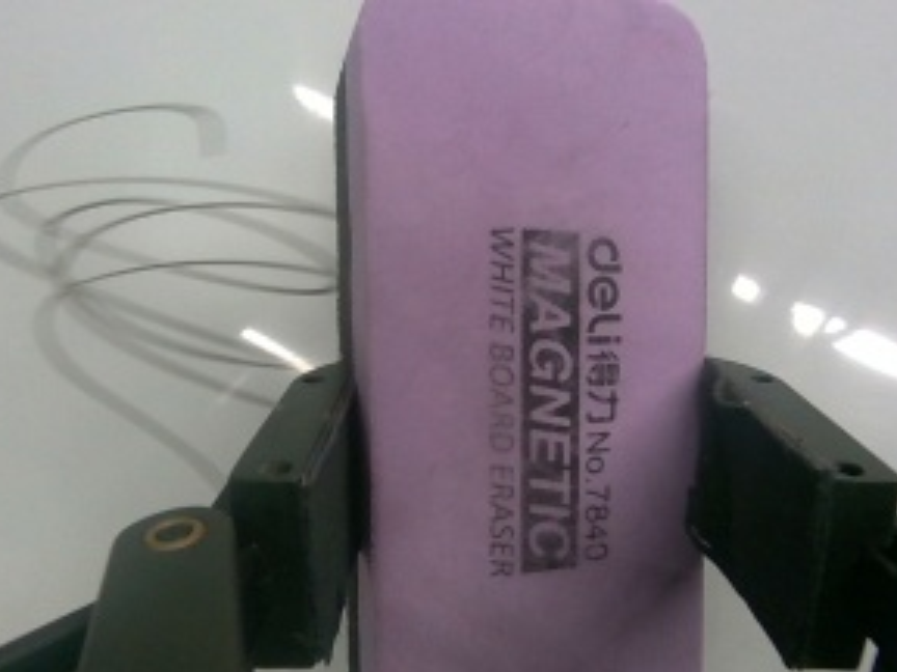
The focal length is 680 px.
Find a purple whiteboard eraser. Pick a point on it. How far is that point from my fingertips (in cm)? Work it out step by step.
Where the fingertips would meet: at (522, 412), depth ≈ 11.2 cm
Purple whiteboard eraser: at (521, 147), depth ≈ 8.2 cm
Ahead = object depth − fingertip depth = 8.2 − 11.2 = -3.0 cm
Right of the fingertips ≈ -0.2 cm
Down from the fingertips ≈ -3.4 cm
Total distance = √(ahead² + right² + down²) = √((-3.0)² + (-0.2)² + (-3.4)²) = 4.5 cm
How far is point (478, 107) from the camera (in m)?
0.081
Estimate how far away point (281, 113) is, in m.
0.138
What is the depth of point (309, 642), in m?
0.072
